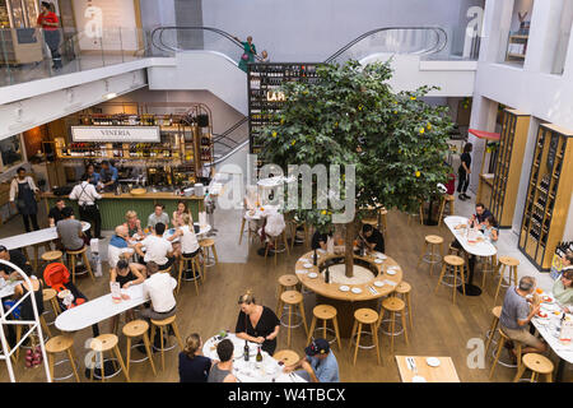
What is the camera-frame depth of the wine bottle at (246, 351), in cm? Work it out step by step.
Edge pixels: (246, 339), (246, 361)
Physical size parallel to the image plane ≈ 22.5 cm
Size in the image = 361 − 339 = 22 px
Focal length ≈ 450 px
Depth = focal length × physical size ÷ size in the image = 450 × 22.5 ÷ 22 = 460.2 cm
